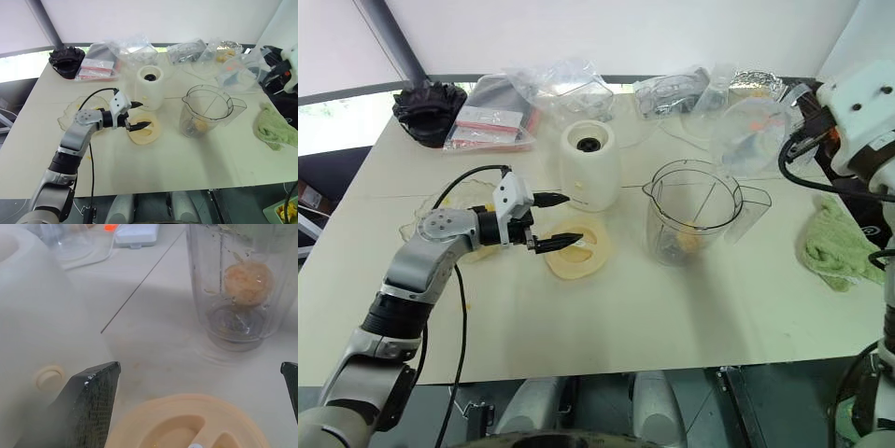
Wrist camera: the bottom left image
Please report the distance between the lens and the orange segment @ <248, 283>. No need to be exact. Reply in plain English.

From where the picture was taken, the orange segment @ <248, 283> is about 200 millimeters away.

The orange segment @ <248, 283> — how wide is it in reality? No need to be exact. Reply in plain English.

The orange segment @ <248, 283> has a width of 41 millimeters.

